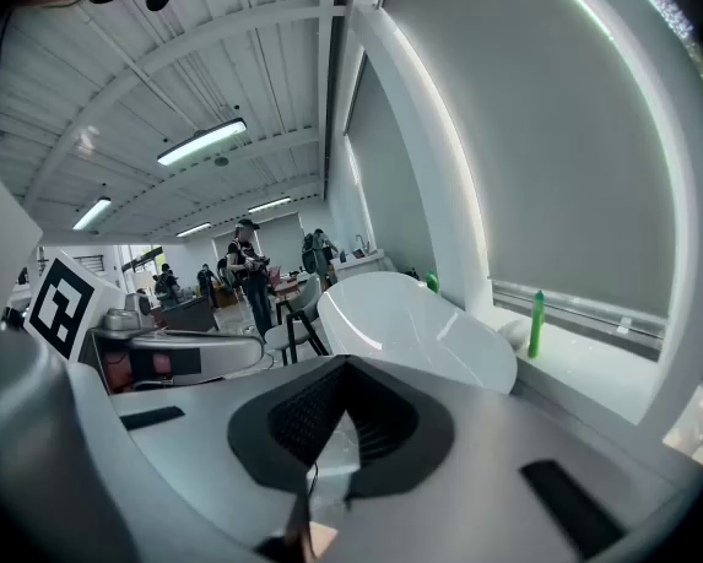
Q: Compare the surface at (369, 231) with the surface at (441, 313): which one is closer to the camera?
A: the surface at (441, 313)
Q: What's farther from the viewpoint: the surface at (444, 264) or the surface at (249, 185)?
A: the surface at (249, 185)
Q: Does the surface at (317, 118) lie farther from the camera than the surface at (207, 243)? True or false?
A: false
Q: i need the depth for the surface at (339, 122)
A: 1.91 metres
Q: Q: distance between the surface at (317, 118) and the surface at (441, 313)?
A: 2.96 metres
Q: If you measured straight from the surface at (207, 243) to the surface at (249, 185) with a ruler, what would you get?
A: 1.90 metres
